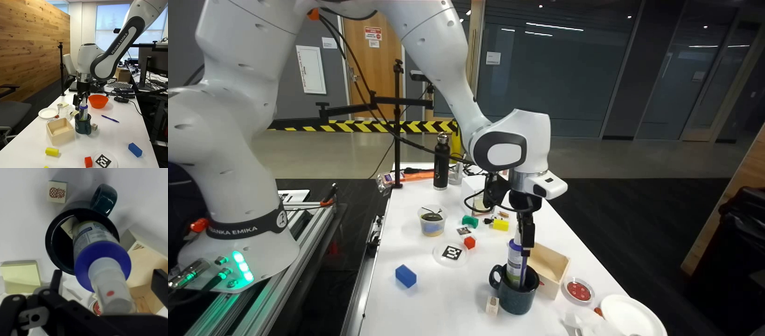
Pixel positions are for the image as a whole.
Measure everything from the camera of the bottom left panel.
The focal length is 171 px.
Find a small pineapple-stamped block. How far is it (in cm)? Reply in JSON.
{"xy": [57, 192], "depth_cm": 27.0}
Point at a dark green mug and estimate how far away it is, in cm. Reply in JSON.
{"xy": [58, 249], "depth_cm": 26.2}
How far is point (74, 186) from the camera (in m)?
0.293
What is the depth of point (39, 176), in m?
0.288
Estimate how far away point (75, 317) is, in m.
0.084
